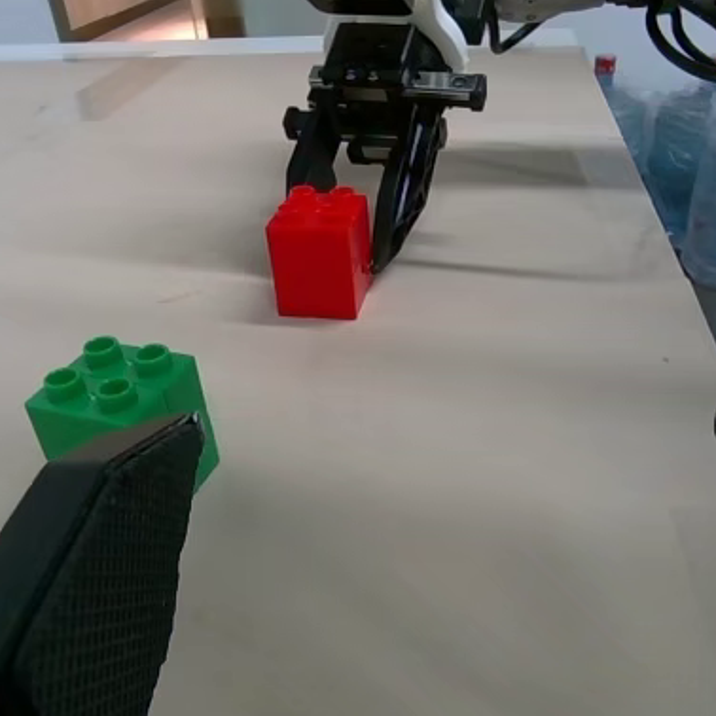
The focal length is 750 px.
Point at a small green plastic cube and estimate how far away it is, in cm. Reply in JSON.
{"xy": [120, 385], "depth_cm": 18.3}
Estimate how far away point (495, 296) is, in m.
0.29
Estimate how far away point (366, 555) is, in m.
0.18
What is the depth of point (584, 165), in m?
0.40
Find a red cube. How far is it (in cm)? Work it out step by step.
Pixel: (317, 233)
Opposite edges: (319, 194), (319, 317)
Span in the image = 317 - 194 = 123 px
Actual span: about 4.4 cm
Depth = focal length * actual span / span in the image = 750 * 4.4 / 123 = 26.8 cm
